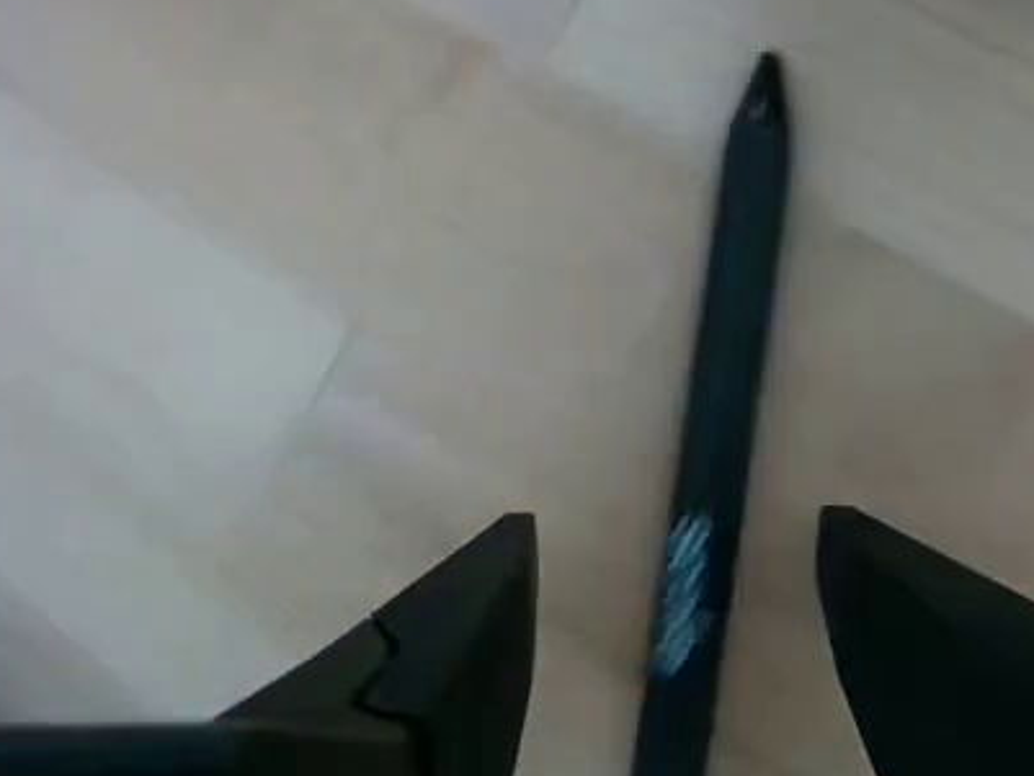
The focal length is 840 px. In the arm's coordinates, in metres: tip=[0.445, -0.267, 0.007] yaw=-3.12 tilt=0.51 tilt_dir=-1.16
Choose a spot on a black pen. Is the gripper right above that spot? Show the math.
Black pen: at (712, 475)
Spot straight below the gripper: (676, 534)
Error right in the image: about 0.005 m
Error up in the image: about 0.008 m
Image right, in the arm's axes = (cos(yaw), sin(yaw)) = (cos(-3.12), sin(-3.12)) = (-1.000, -0.022)
Image up, in the arm's axes = (-sin(yaw), cos(yaw)) = (0.022, -1.000)
Move = error right * image right + error up * image up = 0.005 * (-1.000, -0.022) + 0.008 * (0.022, -1.000) = (-0.005, -0.008) m
New position = tip + move = (0.445, -0.267) + (-0.005, -0.008) = (0.440, -0.275) m
Length of the move = sqrt((-0.005)^2 + (-0.008)^2) = 0.009 m
Lined up (within 0.02 m)? 0.009 < 0.02, so yes
